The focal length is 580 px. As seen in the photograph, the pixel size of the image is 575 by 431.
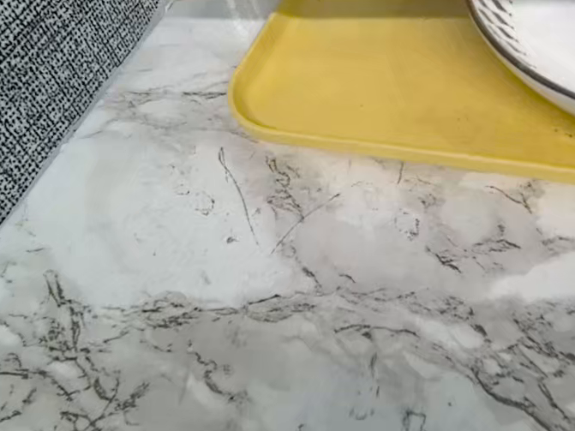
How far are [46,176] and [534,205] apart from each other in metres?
0.221

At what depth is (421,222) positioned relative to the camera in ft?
0.717

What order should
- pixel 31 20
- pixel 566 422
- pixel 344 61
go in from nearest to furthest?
pixel 566 422 → pixel 344 61 → pixel 31 20

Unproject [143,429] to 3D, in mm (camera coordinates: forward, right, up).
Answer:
(204, -44, -64)

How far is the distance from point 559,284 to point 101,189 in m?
0.198

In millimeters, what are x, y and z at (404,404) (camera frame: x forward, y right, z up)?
(183, 39, -55)

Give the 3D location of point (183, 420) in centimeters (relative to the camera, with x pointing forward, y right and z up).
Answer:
(20.1, -3.1, -6.2)

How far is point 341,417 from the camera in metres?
0.186

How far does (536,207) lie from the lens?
0.209m

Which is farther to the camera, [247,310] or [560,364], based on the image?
[247,310]

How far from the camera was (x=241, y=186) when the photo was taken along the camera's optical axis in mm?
253

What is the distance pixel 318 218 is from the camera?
0.233 meters

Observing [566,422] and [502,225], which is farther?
[502,225]

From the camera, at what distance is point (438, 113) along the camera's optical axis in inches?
9.64

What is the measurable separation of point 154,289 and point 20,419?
0.057 metres

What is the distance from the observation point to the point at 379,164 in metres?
0.240

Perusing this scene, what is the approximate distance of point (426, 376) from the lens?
18.6 centimetres

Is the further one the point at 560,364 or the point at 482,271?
the point at 482,271

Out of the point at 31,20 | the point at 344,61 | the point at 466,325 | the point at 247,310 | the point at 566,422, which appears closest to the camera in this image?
the point at 566,422

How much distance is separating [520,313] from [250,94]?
160 millimetres

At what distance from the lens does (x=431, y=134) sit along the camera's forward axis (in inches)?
9.42

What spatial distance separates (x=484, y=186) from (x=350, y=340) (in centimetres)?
7.8

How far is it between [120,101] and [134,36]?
0.142m
